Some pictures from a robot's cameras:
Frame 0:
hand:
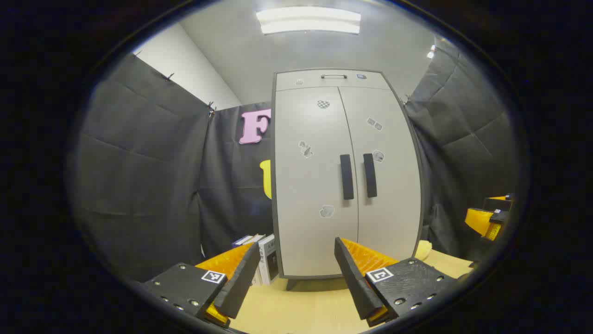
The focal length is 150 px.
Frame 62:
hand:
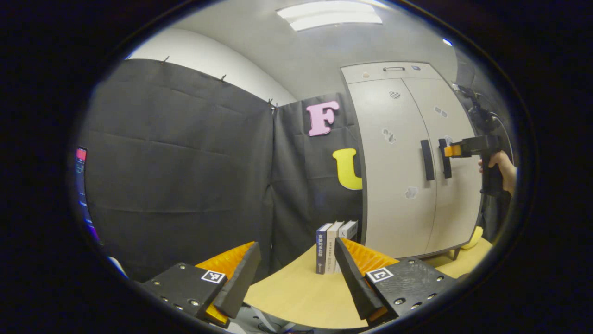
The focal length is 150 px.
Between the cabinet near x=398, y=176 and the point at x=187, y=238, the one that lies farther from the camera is the point at x=187, y=238.
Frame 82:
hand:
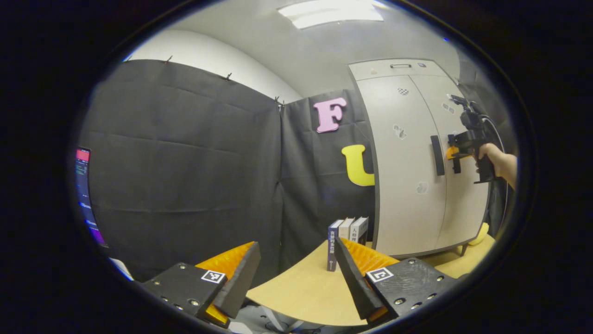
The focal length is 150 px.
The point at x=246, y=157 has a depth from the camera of 104.3 centimetres.
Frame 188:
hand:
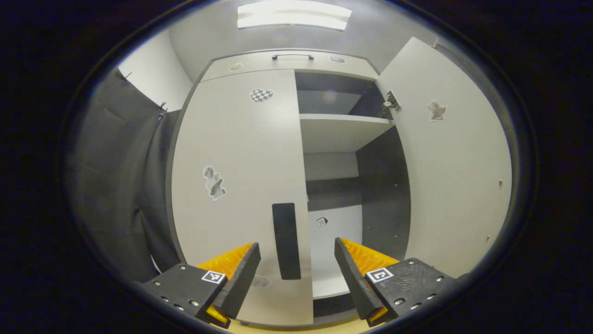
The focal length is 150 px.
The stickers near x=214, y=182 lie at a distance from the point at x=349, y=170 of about 48.1 centimetres.
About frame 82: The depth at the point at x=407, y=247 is 39.2 centimetres.
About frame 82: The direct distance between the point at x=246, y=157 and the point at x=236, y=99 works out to 53.3 centimetres.
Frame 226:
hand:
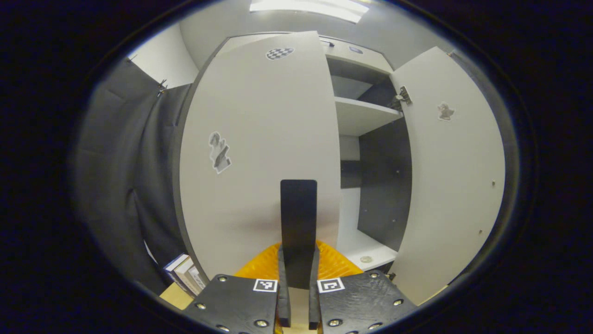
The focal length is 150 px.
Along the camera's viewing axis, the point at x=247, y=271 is 7.3 centimetres out.
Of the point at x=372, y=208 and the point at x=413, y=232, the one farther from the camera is the point at x=372, y=208.
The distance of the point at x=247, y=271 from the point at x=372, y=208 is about 26.1 centimetres.
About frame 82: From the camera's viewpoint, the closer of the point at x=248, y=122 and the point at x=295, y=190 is the point at x=248, y=122.
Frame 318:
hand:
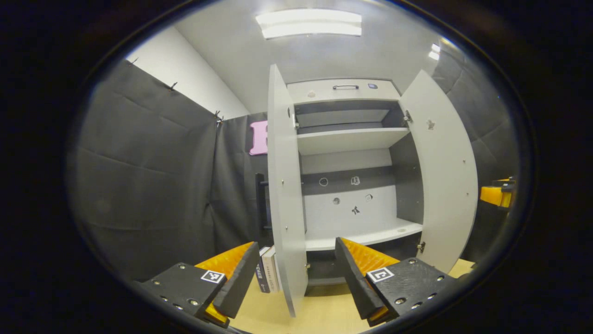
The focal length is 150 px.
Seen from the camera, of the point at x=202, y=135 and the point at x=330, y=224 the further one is the point at x=202, y=135.
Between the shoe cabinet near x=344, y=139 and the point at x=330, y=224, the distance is 26.7 centimetres.
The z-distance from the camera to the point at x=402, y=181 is 31.3 centimetres.
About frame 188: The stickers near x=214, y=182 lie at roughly 25.1 centimetres from the camera.
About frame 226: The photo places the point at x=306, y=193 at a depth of 10.2 centimetres.
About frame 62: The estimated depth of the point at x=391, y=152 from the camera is 46.9 centimetres.
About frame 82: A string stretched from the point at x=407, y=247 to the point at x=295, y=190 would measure 107.6 centimetres.
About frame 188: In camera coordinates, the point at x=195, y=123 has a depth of 28.1 centimetres.
